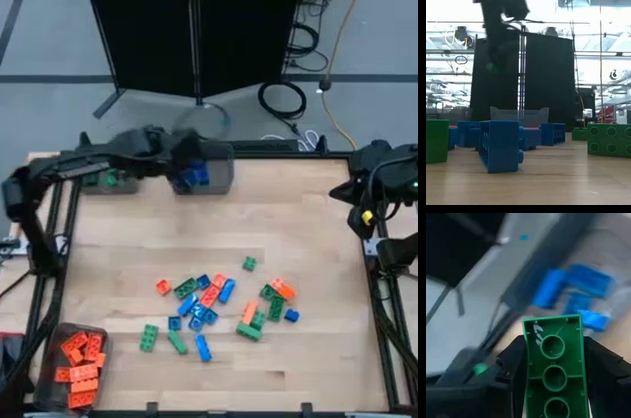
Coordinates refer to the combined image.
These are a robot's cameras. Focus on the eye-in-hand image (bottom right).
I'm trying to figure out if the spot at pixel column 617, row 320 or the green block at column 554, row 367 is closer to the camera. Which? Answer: the green block at column 554, row 367
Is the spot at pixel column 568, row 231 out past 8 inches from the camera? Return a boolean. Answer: true
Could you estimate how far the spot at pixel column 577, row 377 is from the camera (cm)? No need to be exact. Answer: about 9 centimetres
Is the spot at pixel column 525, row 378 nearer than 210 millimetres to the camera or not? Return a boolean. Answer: true
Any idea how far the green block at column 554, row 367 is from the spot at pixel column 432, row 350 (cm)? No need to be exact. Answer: about 181 centimetres
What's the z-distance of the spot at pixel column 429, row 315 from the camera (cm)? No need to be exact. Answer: about 172 centimetres
